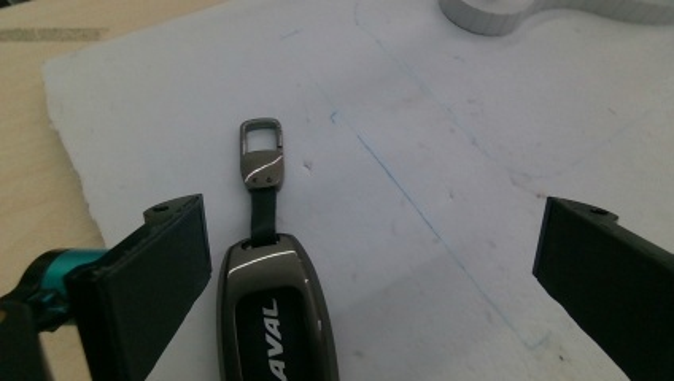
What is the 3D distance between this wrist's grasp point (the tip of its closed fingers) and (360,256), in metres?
0.049

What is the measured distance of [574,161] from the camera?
0.189 m

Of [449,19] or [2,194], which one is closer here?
[2,194]

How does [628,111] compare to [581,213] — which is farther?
[628,111]

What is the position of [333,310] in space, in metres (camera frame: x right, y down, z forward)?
(-0.002, 0.051, 0.146)

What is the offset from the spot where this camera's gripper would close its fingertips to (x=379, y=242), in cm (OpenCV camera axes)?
(1.0, 1.6, 4.7)

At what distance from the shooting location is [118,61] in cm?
19.9

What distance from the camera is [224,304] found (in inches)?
5.01

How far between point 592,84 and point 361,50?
147mm

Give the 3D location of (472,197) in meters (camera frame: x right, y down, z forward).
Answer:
(0.069, 0.003, 0.174)

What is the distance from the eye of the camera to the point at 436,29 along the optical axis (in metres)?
0.229

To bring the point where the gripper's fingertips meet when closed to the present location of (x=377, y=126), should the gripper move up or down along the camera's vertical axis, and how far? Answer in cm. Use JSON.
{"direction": "up", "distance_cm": 4.3}

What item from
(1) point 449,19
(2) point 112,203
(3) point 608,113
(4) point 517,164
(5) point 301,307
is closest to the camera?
(5) point 301,307

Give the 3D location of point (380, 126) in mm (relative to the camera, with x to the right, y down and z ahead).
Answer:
(24, -36, 190)

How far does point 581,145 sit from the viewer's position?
194 mm

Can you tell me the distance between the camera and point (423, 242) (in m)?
0.162

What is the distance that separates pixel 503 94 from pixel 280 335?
18.3 centimetres

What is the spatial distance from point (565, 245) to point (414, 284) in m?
0.075

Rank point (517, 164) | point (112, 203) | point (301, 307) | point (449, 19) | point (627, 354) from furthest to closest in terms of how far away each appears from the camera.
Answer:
point (449, 19), point (517, 164), point (112, 203), point (301, 307), point (627, 354)

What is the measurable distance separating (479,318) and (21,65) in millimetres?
302

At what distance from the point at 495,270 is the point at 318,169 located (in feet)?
0.317

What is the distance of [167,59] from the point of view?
20.2 centimetres

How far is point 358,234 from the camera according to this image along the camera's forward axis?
0.162m

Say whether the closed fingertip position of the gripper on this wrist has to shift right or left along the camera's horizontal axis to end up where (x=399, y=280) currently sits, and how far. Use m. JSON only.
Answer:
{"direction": "right", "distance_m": 0.018}

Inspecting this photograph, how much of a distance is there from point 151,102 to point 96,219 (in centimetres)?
6.9

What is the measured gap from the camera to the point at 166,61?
7.92 inches

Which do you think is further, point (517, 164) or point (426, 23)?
point (426, 23)
